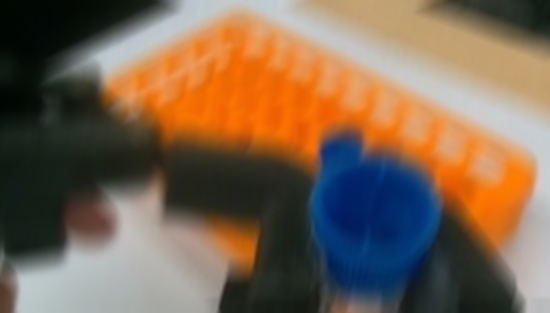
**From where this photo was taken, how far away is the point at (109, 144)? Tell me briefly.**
About 144 mm.

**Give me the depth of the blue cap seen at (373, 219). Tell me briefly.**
I'd estimate 91 mm.

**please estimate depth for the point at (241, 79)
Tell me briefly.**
About 363 mm.

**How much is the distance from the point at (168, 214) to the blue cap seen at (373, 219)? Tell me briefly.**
~81 mm

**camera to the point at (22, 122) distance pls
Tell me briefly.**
144 mm or so.

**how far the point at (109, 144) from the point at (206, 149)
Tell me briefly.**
approx 24 mm

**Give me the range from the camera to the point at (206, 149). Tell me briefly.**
153 mm.

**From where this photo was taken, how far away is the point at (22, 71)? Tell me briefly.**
About 153 mm from the camera.

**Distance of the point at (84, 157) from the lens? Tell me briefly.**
About 141 mm.

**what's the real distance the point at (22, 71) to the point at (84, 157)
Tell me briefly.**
31 mm

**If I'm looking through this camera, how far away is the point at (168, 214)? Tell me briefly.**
Its depth is about 159 mm.

